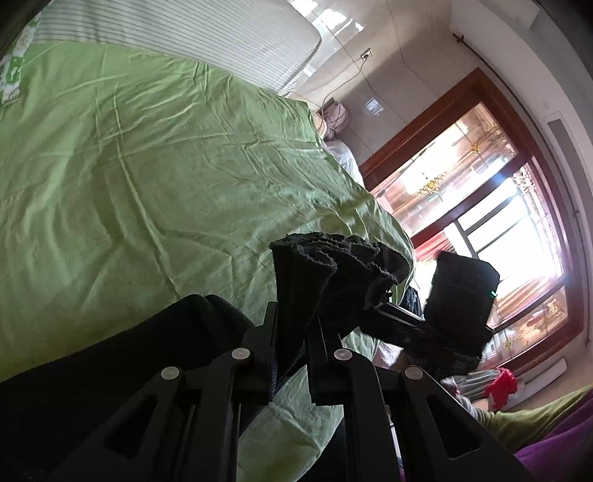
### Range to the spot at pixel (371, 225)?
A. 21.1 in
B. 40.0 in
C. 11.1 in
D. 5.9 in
A

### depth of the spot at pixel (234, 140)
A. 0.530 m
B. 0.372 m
B

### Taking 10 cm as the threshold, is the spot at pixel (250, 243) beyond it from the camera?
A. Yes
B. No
A

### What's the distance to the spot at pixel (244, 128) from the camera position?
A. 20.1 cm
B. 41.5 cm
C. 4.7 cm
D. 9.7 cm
B

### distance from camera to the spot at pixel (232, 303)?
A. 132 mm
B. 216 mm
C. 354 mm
B

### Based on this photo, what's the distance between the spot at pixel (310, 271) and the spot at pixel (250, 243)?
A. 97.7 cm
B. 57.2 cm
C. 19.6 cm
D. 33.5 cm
C

